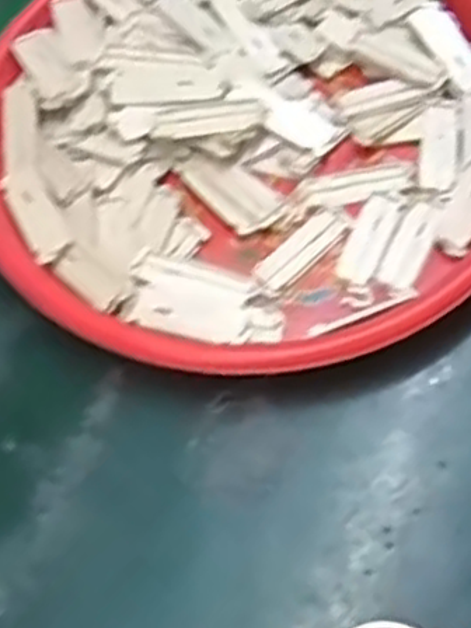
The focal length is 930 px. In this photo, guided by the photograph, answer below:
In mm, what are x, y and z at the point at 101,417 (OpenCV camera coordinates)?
(-59, 46, 434)

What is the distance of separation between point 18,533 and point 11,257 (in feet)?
0.406

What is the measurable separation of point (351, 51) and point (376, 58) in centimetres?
1.5

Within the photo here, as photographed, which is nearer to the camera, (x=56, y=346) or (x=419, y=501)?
(x=419, y=501)

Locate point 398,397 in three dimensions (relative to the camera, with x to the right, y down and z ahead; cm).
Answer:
(7.6, 3.9, 42.9)

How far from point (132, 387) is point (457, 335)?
0.513 feet

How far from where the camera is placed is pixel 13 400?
44.2 centimetres

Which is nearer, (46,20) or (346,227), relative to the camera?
(346,227)

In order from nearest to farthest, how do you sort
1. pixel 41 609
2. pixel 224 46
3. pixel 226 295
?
pixel 41 609
pixel 226 295
pixel 224 46

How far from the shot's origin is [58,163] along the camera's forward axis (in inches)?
18.69

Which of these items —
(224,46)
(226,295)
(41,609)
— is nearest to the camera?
(41,609)

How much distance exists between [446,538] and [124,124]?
25.5cm

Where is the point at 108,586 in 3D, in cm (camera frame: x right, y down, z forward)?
(-5.1, 11.1, 40.0)

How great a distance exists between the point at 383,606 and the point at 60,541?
0.137m

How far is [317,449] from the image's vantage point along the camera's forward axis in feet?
1.366

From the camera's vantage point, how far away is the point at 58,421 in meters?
0.436

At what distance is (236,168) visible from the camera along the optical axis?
1.578 feet

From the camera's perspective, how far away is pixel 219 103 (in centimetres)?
47.5

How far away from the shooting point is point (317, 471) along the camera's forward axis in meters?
0.412

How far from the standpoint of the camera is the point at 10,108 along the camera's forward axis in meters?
0.492

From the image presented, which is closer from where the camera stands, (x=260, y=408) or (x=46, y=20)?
(x=260, y=408)

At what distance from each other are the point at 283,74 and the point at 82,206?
133 millimetres

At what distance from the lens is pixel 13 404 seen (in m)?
0.441
